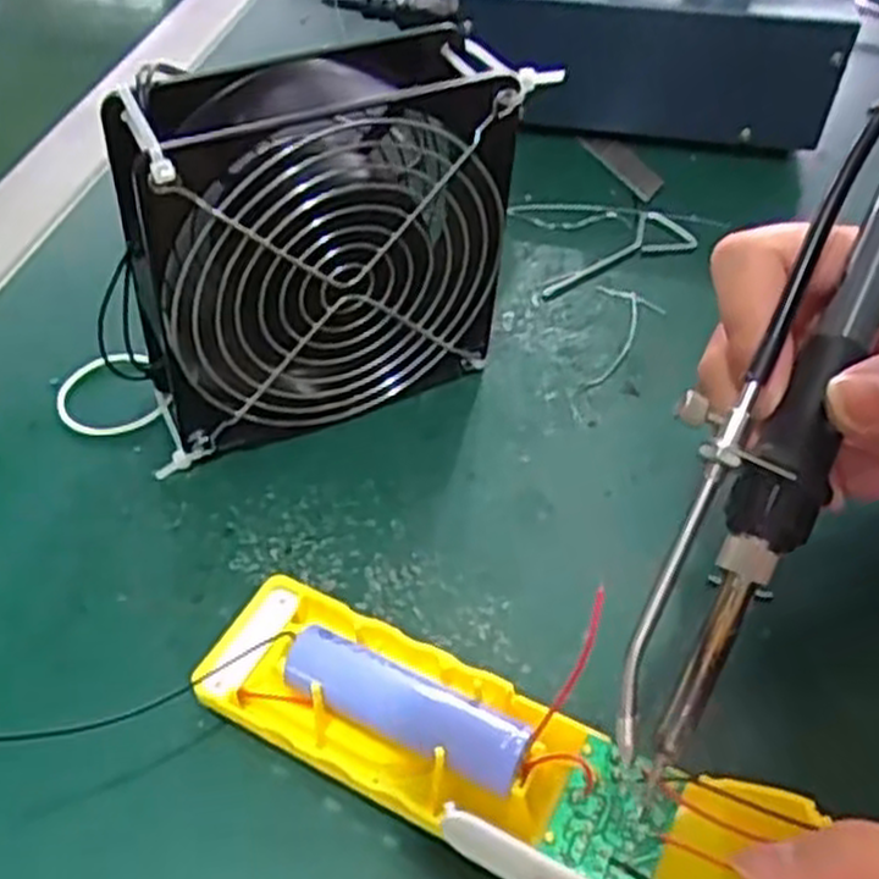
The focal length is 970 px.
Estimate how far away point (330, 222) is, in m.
0.301
